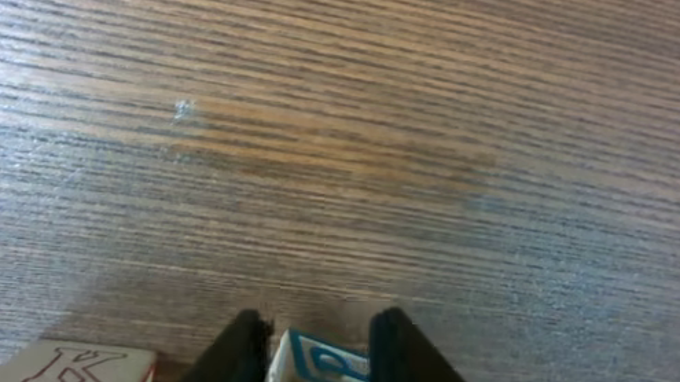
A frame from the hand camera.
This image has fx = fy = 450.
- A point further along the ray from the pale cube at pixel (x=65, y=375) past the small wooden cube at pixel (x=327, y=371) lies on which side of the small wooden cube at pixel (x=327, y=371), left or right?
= right
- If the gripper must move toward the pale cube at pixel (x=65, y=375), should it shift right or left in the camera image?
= left
